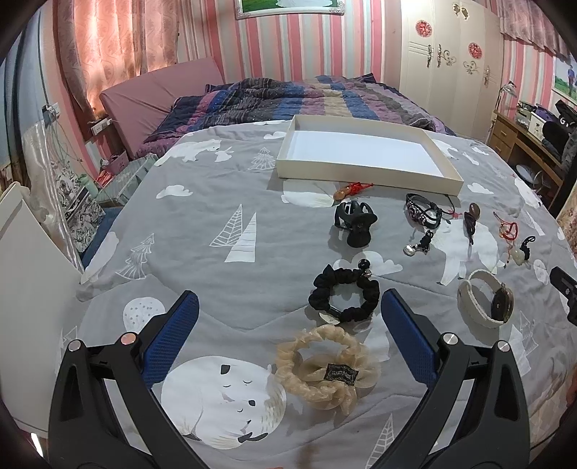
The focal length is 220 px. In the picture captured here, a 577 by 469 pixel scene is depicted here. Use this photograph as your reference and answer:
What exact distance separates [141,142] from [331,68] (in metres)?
2.41

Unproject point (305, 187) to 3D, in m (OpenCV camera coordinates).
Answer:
(0.026, -0.065, 0.335)

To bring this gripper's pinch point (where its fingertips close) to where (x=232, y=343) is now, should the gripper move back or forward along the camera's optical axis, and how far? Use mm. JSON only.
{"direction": "forward", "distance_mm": 53}

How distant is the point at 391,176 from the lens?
31.7 cm

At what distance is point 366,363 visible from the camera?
15.6cm

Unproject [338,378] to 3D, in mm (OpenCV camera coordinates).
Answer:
(39, 115, 142)

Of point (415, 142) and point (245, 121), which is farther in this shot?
point (245, 121)

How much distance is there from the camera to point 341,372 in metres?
0.15

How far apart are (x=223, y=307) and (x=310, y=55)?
3050 millimetres

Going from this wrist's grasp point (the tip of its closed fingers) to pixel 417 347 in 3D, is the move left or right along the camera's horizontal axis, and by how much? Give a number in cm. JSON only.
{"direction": "right", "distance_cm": 5.0}

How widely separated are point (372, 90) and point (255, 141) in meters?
1.96

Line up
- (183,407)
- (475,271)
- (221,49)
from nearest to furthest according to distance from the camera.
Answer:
1. (183,407)
2. (475,271)
3. (221,49)

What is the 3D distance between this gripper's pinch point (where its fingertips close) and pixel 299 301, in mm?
89

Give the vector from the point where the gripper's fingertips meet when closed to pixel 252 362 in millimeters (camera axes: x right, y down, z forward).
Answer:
(-31, 82, 40)

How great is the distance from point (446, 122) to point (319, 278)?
3.00m

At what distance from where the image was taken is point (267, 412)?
5.40 inches

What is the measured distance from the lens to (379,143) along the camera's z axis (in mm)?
442

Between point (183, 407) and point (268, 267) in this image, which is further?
point (268, 267)

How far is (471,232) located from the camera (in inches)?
9.75

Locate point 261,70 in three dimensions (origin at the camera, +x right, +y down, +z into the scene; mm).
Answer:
(-350, -2097, 2383)

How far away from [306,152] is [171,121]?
4.843 feet

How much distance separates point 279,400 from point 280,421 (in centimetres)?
2.0

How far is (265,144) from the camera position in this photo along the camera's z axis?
1.473ft

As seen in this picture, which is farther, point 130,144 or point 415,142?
point 130,144

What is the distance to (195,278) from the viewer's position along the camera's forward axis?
9.12 inches

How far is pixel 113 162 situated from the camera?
3.416 feet

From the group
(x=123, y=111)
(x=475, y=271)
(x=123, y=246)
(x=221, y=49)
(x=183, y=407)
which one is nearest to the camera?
(x=183, y=407)
